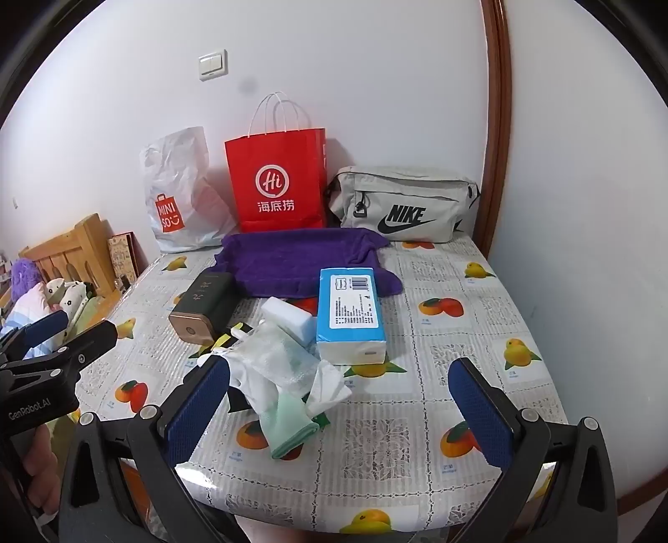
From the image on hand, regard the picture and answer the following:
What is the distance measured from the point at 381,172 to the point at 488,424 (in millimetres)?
591

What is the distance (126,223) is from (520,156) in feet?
4.467

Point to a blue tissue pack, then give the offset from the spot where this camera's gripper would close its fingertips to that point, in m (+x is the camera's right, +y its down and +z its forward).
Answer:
[351, 311], offset (0.015, 0.001, 0.223)

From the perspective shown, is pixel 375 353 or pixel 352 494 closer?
pixel 352 494

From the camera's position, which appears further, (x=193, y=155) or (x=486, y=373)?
(x=193, y=155)

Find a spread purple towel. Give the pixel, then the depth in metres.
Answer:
(292, 259), 0.568 metres

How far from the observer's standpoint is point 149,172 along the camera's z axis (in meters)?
0.466

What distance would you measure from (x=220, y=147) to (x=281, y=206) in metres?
0.291

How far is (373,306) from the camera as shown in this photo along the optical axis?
361 mm

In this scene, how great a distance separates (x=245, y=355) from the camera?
0.286 m

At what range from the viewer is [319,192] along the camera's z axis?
0.589 metres

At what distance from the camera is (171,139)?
1.413ft

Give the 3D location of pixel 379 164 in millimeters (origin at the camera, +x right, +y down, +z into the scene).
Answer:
(112, -336, 663)

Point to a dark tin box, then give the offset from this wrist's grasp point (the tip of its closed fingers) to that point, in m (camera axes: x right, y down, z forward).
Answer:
(205, 309), offset (-0.207, 0.002, 0.226)

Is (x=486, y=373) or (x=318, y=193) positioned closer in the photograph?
(x=486, y=373)

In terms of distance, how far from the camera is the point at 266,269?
53.8 cm

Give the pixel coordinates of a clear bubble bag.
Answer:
[274, 353]

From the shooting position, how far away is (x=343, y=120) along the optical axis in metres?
0.590

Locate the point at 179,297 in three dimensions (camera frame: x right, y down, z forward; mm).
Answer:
(-345, 28, 476)

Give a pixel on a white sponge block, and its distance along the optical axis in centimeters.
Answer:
[288, 315], 36.3 centimeters

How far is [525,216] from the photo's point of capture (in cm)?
53.3

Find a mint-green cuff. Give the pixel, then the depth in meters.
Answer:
(288,422), 0.259 meters

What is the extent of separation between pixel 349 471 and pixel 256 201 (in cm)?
60.4
